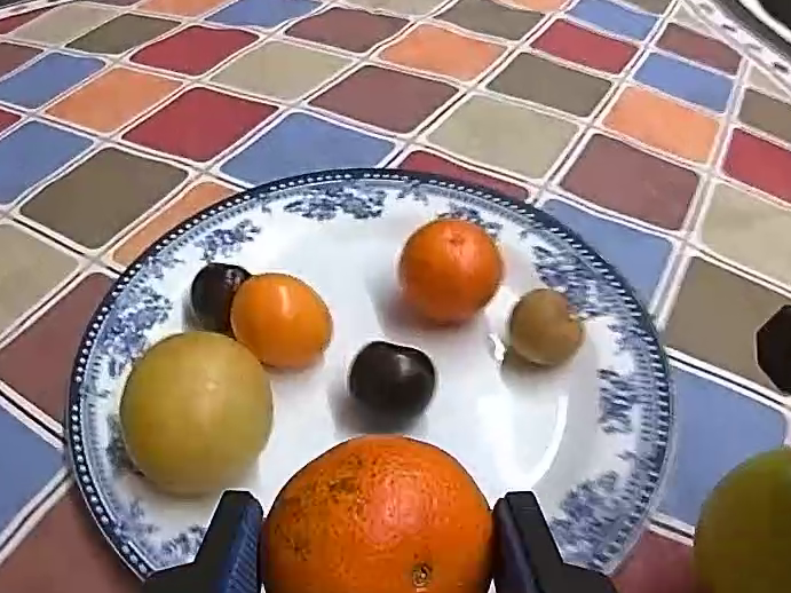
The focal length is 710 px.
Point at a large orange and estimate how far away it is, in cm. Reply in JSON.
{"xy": [377, 551], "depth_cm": 10.1}
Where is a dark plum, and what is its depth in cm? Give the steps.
Pixel: (392, 377)
Endpoints: (353, 360), (430, 399)
Size in the image = √((430 − 353)² + (399 − 360)²) = 86 px
True size ≈ 2.8 cm
Depth = focal length × true size ÷ size in the image = 710 × 2.8 ÷ 86 = 23.1 cm
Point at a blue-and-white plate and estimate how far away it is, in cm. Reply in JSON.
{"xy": [635, 357], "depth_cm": 25.2}
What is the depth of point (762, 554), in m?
0.161
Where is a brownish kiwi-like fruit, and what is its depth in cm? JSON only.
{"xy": [546, 327], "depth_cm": 24.8}
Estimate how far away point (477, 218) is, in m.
0.305
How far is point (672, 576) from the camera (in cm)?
20.6
